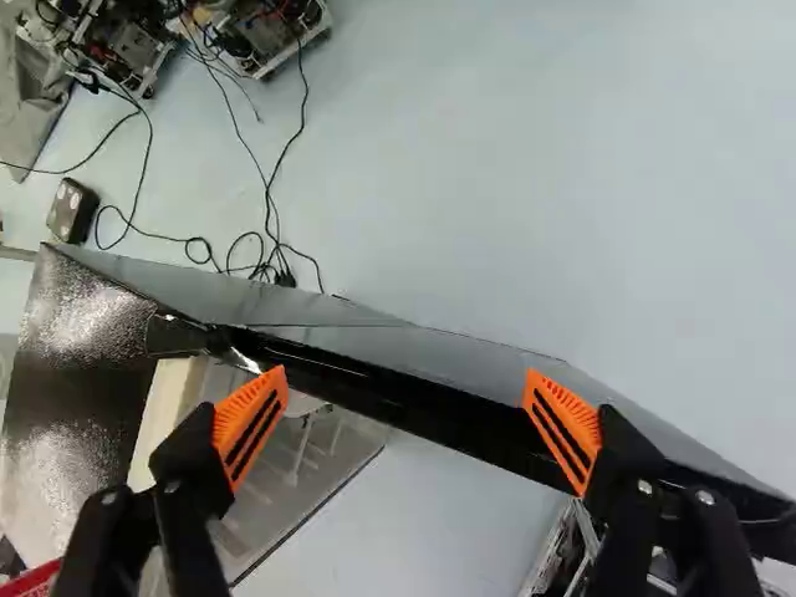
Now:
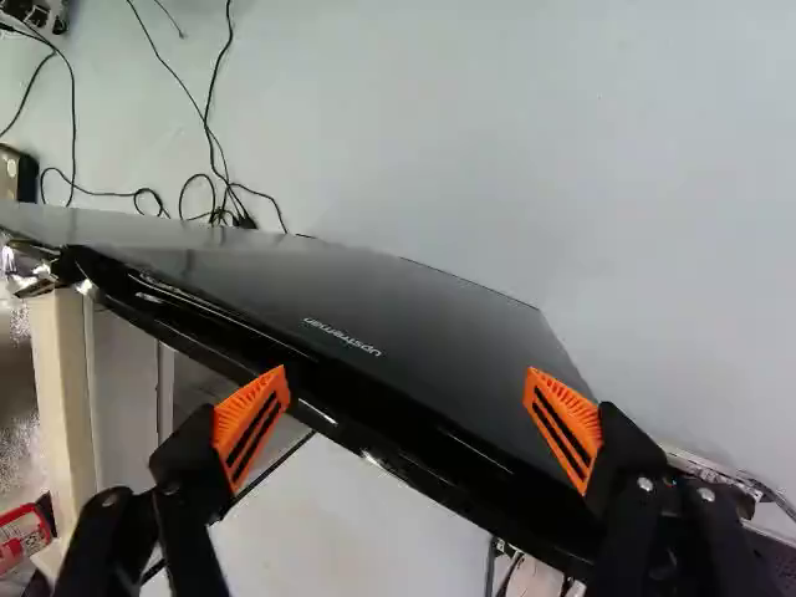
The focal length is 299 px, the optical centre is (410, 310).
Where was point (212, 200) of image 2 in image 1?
[259, 256]
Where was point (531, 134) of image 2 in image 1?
[556, 236]
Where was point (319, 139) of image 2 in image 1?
[366, 218]
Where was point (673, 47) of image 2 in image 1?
[681, 179]
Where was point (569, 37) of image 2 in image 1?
[590, 164]
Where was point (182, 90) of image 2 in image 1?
[252, 162]
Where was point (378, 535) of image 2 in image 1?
out of view
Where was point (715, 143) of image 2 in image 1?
[721, 261]
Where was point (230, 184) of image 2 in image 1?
[279, 244]
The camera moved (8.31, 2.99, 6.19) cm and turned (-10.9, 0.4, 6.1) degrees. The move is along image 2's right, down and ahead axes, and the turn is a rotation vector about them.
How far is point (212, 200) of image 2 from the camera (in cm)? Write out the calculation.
Same point in image 1: (259, 256)
Lens distortion: small
Corrected for the turn = (259, 256) rotated by (10.9, -0.4, -6.1) degrees = (241, 212)
Shift in x = 241 - 212 = 29 px
Pixels from centre = 241 - 410 = -169 px
Depth = (focal length · move right - pixels from centre · move ahead) / shift = (299 · 8.31 - (-169) · 6.19) / 29 = (2484.69 - (-1046.11)) / 29 = 3530.8 / 29 = 121.8 cm
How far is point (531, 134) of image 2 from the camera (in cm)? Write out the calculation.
Same point in image 1: (556, 236)
Lens distortion: small
Corrected for the turn = (556, 236) rotated by (10.9, -0.4, -6.1) degrees = (552, 156)
Shift in y = 156 - 134 = 22 px
Pixels from centre = 156 - 310 = -154 px
Depth = (focal length · move down - pixels from centre · move ahead) / shift = (299 · 2.99 - (-154) · 6.19) / 22 = (894.01 - (-953.26)) / 22 = 1847.27 / 22 = 84.0 cm
